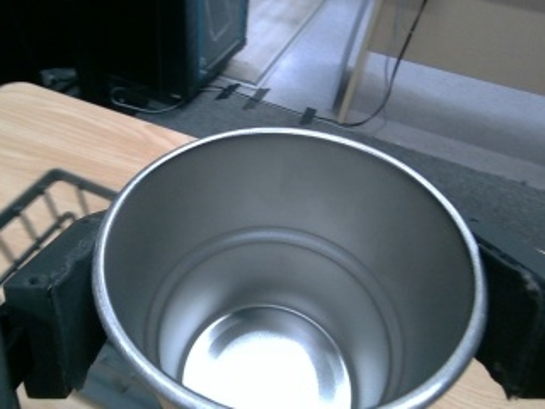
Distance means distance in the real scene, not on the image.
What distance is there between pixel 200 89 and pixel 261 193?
5.449ft

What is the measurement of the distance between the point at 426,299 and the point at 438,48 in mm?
1432

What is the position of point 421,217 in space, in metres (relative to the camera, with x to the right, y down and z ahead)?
(0.031, 0.003, 0.081)

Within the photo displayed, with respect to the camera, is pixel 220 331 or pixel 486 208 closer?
pixel 220 331

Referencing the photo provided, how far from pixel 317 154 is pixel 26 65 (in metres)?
1.52

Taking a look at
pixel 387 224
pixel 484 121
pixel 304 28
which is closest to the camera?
pixel 387 224

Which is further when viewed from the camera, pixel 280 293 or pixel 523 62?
pixel 523 62

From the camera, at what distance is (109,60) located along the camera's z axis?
4.804ft

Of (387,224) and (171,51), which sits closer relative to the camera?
(387,224)

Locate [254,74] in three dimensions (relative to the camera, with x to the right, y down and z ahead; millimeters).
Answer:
(-92, -650, 1843)

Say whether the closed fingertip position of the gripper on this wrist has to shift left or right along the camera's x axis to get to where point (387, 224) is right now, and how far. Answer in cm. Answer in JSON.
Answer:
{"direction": "right", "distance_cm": 2.7}

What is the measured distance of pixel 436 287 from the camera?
78 mm

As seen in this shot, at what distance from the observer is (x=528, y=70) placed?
1.28m

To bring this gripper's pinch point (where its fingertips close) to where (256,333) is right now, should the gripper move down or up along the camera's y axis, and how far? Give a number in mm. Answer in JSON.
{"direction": "down", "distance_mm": 36}

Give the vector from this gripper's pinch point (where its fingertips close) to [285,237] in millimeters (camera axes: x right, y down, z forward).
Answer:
(4, 4, 2)

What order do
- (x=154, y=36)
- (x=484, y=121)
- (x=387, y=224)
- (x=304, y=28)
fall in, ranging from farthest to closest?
(x=304, y=28)
(x=484, y=121)
(x=154, y=36)
(x=387, y=224)

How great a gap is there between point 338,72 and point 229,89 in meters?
0.60

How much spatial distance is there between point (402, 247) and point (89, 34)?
148.1cm

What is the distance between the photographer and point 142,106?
1501 mm

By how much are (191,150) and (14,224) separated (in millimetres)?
313

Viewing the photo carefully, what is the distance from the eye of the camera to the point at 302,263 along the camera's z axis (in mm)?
119

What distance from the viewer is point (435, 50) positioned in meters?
1.30

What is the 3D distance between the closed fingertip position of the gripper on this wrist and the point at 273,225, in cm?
0.1

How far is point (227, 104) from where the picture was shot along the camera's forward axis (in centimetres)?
161.8

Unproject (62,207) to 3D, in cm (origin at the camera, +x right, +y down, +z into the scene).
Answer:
(-19.9, 0.2, 33.5)

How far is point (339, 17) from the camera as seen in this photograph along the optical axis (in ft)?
7.95

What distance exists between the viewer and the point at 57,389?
6.1 centimetres
